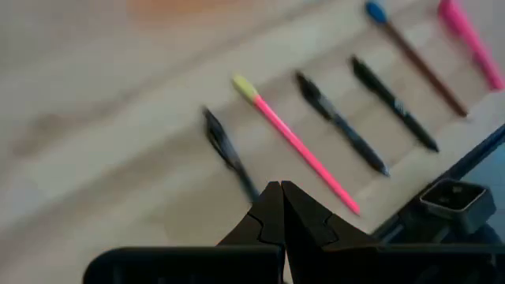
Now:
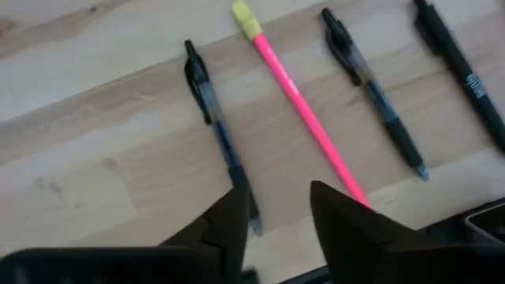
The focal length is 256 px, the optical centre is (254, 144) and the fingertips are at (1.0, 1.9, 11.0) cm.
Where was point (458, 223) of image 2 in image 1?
[415, 203]
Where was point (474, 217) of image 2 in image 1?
[425, 195]
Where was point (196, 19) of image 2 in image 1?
[206, 89]
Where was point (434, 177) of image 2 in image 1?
[393, 173]
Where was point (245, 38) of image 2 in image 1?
[244, 98]
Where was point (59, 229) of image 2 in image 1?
out of view
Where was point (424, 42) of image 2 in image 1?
[362, 83]
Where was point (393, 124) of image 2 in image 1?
[358, 142]
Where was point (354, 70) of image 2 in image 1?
[326, 110]
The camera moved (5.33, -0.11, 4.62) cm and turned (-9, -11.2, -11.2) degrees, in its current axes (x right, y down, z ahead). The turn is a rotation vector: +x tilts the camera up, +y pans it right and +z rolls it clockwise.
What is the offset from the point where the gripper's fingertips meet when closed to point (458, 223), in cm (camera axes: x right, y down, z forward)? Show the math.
Match in image 1: (415, 203)
Lens distortion: small
With the camera's turn undone = (415, 203) rotated by (9, 11.2, 11.2) degrees = (474, 206)
Disparity in y = 206 - 223 = -17 px
Pixels from centre = 206 - 144 = 62 px
Depth = (focal length * move down - pixels from centre * move ahead) / disparity = (256 * (-0.11) - 62 * 4.62) / (-17) = (-28.16 - 286.44) / (-17) = -314.6 / (-17) = 18.5 cm
Right of the camera ~ 14.9 cm
Down from the camera ~ 5.8 cm
Offset = (right, down, depth) - fingertips = (14.9, 5.8, 18.5) - (1.0, 1.9, 11.0) = (13.9, 3.9, 7.5) cm
Between the fingers? no
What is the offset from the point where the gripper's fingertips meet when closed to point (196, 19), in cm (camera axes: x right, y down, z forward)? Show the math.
Match in image 1: (206, 89)
Lens distortion: small
With the camera's turn undone = (206, 89) rotated by (9, 11.2, 11.2) degrees = (271, 42)
Disparity in x = 271 - 196 = 75 px
Pixels from centre = 271 - 254 = 17 px
Depth = (focal length * move right - pixels from centre * move ahead) / disparity = (256 * 5.33 - 17 * 4.62) / 75 = (1364.48 - 78.54) / 75 = 1285.94 / 75 = 17.1 cm
Right of the camera = (x - centre x) * depth / focal length = (196 - 254) * 17.1 / 256 = -3.9 cm
Down from the camera = (y - centre y) * depth / focal length = (19 - 144) * 17.1 / 256 = -8.3 cm
Offset = (right, down, depth) - fingertips = (-3.9, -8.3, 17.1) - (1.0, 1.9, 11.0) = (-4.9, -10.2, 6.1) cm
Between the fingers? no
